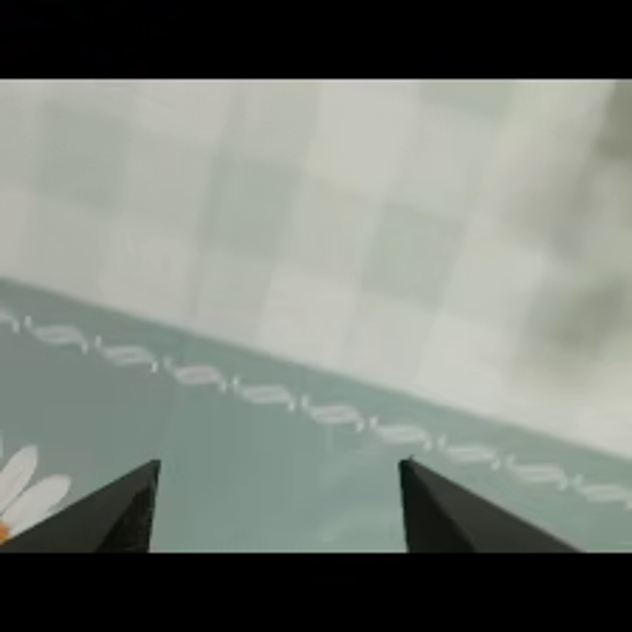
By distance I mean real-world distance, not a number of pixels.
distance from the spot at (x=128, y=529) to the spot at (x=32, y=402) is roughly 7.7 in
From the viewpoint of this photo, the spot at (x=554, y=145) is 11.5 in away.
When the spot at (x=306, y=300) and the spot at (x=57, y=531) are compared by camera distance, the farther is the spot at (x=306, y=300).
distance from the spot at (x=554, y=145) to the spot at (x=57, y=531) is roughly 10.5 in
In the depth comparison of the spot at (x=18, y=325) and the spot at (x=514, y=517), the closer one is the spot at (x=514, y=517).
